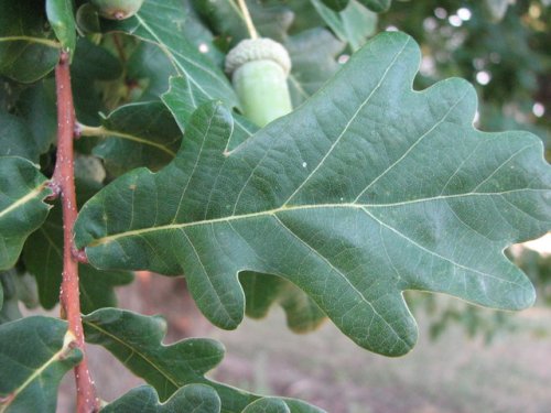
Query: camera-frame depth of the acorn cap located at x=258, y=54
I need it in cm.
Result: 27.9 centimetres
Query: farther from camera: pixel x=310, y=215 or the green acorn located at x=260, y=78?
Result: the green acorn located at x=260, y=78
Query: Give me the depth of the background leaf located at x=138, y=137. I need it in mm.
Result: 254 millimetres
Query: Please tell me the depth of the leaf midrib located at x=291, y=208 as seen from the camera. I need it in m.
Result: 0.231 metres
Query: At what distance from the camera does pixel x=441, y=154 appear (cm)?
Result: 22.9 centimetres
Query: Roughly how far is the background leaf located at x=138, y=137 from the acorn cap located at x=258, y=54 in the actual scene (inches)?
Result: 1.7 inches
